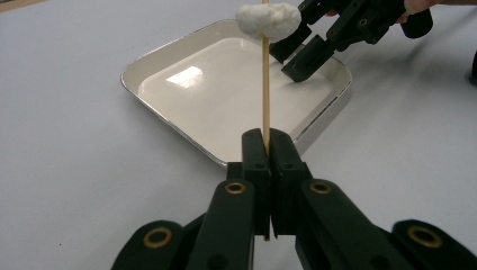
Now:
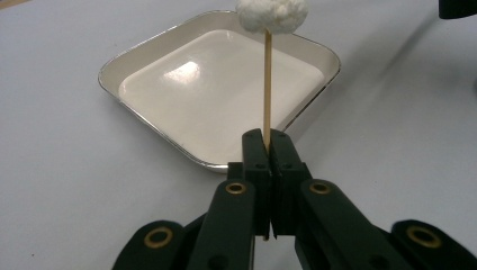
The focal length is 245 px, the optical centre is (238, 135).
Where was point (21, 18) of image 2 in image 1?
[42, 16]
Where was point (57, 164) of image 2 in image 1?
[80, 157]
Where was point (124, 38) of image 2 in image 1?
[142, 41]
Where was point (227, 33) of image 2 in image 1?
[241, 41]
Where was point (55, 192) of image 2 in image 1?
[78, 184]
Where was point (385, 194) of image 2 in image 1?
[394, 200]
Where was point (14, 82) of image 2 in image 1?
[36, 77]
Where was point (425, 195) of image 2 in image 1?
[432, 202]
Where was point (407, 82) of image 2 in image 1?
[413, 97]
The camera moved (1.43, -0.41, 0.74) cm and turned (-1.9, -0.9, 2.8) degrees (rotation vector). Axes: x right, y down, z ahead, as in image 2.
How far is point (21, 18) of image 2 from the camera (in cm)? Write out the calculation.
Same point in image 1: (42, 16)
Lens distortion: small
With the camera's turn undone = (42, 16) rotated by (1.9, 0.9, -2.8) degrees = (39, 17)
Parallax in x = 39 − 21 = 18 px
Pixels from centre = 39 − 238 = -199 px
Depth = (focal length × move right − pixels from centre × move ahead) / parallax = (245 × 1.43 − (-199) × 0.74) / 18 = (350.35 − (-147.26)) / 18 = 497.61 / 18 = 27.6 cm
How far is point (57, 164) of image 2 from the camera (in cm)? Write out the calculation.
Same point in image 1: (80, 157)
Lens distortion: small
With the camera's turn undone = (80, 157) rotated by (1.9, 0.9, -2.8) degrees = (87, 156)
Parallax in x = 87 − 57 = 30 px
Pixels from centre = 87 − 238 = -151 px
Depth = (focal length × move right − pixels from centre × move ahead) / parallax = (245 × 1.43 − (-151) × 0.74) / 30 = (350.35 − (-111.74)) / 30 = 462.09 / 30 = 15.4 cm
